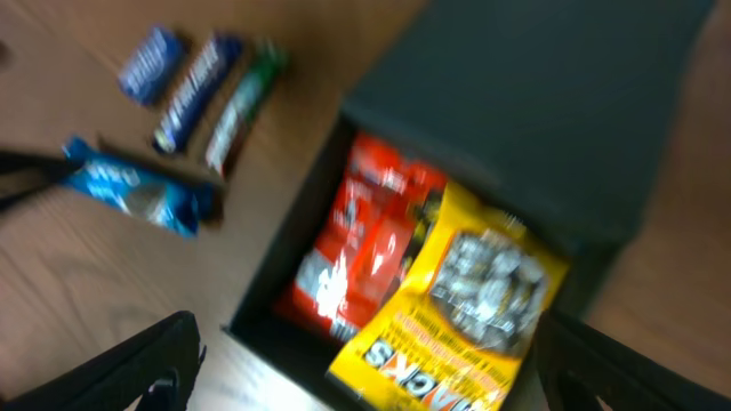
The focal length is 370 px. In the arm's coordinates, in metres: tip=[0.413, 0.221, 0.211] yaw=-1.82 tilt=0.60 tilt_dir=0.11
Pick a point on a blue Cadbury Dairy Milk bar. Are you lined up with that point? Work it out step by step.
Blue Cadbury Dairy Milk bar: pixel (222, 50)
Where the gripper would land, going straight down: (419, 285)
Error right in the picture ≈ -0.191 m
Error up in the picture ≈ 0.216 m
Picture right, in the arm's axes = (cos(yaw), sin(yaw)) = (cos(-1.82), sin(-1.82)) = (-0.247, -0.969)
Picture up, in the arm's axes = (-sin(yaw), cos(yaw)) = (0.969, -0.247)
Move = error right * picture right + error up * picture up = -0.191 * (-0.247, -0.969) + 0.216 * (0.969, -0.247) = (0.256, 0.132) m
New position = tip + move = (0.413, 0.221) + (0.256, 0.132) = (0.669, 0.353) m
Length of the move = sqrt(0.256^2 + 0.132^2) = 0.288 m
Lined up (within 0.02 m)? 0.288 >= 0.02, so no
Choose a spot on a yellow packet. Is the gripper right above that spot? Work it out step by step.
Yellow packet: pixel (430, 359)
Where the gripper would land, going straight down: (419, 285)
Error right in the picture ≈ 0.007 m
Error up in the picture ≈ -0.048 m
Picture right, in the arm's axes = (cos(yaw), sin(yaw)) = (cos(-1.82), sin(-1.82)) = (-0.247, -0.969)
Picture up, in the arm's axes = (-sin(yaw), cos(yaw)) = (0.969, -0.247)
Move = error right * picture right + error up * picture up = 0.007 * (-0.247, -0.969) + (-0.048) * (0.969, -0.247) = (-0.048, 0.005) m
New position = tip + move = (0.413, 0.221) + (-0.048, 0.005) = (0.365, 0.226) m
Length of the move = sqrt((-0.048)^2 + 0.005^2) = 0.048 m
Lined up (within 0.02 m)? 0.048 >= 0.02, so no
